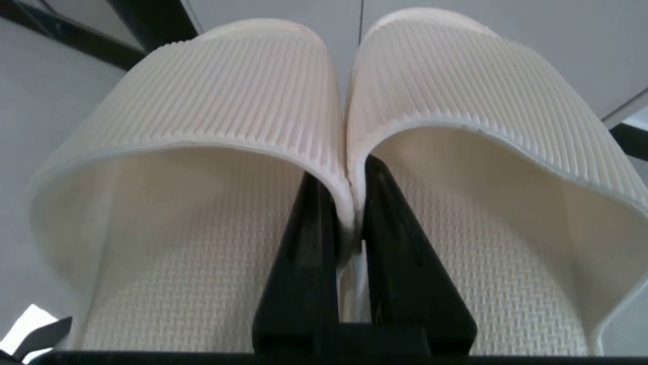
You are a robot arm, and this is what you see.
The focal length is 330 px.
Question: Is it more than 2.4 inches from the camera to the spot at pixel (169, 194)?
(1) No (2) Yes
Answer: 2

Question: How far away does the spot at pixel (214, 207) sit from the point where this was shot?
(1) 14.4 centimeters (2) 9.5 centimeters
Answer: 1

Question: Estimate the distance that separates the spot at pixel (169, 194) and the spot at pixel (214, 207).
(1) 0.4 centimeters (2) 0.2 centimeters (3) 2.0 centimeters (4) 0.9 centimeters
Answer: 3

